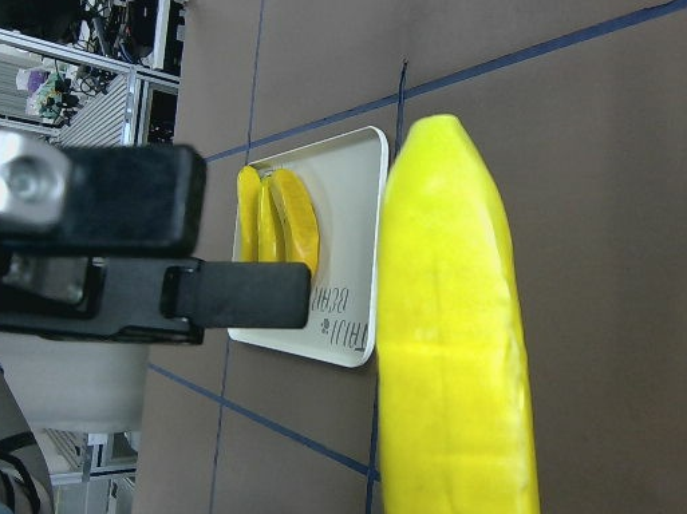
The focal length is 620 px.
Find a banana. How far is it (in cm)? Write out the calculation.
Pixel: (458, 470)
Edge pixels: (377, 344), (521, 333)
Size in the image = √((521 − 377)² + (344 − 333)²) = 144 px
True size ≈ 3.3 cm
Depth = focal length × true size / size in the image = 620 × 3.3 / 144 = 14.2 cm
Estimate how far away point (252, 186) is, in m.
0.897
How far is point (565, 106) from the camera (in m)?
0.491
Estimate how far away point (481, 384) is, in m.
0.134
